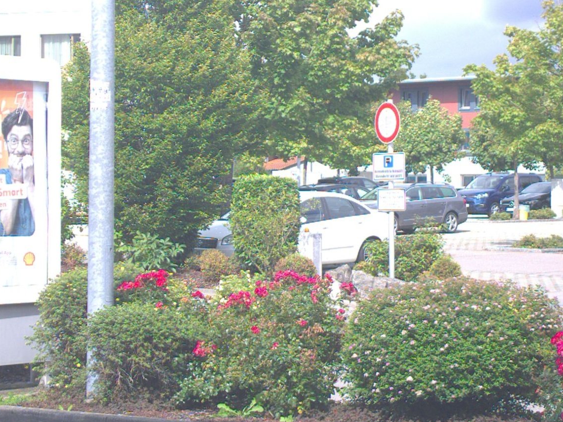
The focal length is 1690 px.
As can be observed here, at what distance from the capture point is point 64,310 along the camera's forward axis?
12.7 metres

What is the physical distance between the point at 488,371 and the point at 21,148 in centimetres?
496

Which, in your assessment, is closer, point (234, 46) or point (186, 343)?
point (186, 343)

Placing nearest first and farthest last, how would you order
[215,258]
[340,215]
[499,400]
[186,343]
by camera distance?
[499,400] → [186,343] → [215,258] → [340,215]

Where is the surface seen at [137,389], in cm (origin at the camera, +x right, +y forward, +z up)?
(-99, 1169, -123)

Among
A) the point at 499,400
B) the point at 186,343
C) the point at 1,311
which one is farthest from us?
the point at 1,311

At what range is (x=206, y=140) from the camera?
26447 millimetres

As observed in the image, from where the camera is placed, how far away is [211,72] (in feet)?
86.7

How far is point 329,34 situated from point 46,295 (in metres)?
16.2

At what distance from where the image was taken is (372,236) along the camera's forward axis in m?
30.2

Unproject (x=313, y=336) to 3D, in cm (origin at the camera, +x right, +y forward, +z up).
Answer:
(21, 1084, -80)

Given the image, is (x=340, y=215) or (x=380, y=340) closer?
(x=380, y=340)

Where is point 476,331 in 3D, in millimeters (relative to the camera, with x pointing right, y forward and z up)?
(1176, 10231, -723)

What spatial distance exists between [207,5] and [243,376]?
16.2m

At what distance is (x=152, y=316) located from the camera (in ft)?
38.2

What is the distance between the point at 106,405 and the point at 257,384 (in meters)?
1.35

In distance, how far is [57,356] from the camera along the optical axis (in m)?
13.6

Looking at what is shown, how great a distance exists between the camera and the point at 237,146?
88.6 feet

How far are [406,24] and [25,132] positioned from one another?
19.7m

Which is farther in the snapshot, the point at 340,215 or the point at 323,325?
the point at 340,215

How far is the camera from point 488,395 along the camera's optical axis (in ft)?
33.5

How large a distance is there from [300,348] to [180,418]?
0.95 m

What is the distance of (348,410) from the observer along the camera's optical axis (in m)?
10.9
